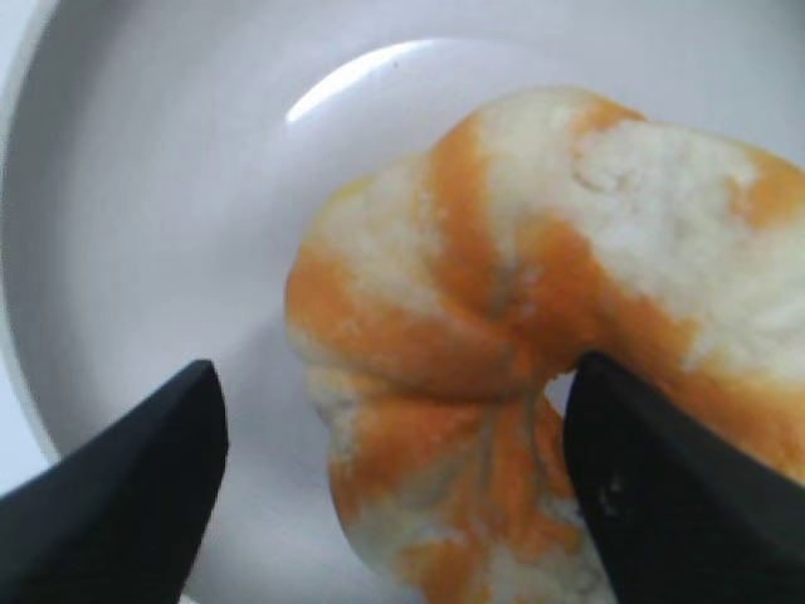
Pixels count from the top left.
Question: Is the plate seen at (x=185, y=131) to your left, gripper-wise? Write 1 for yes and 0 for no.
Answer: 1

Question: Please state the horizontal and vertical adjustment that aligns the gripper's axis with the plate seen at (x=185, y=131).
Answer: Left by 55 mm, up by 41 mm.

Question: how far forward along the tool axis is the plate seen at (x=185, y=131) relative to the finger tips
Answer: ~68 mm.

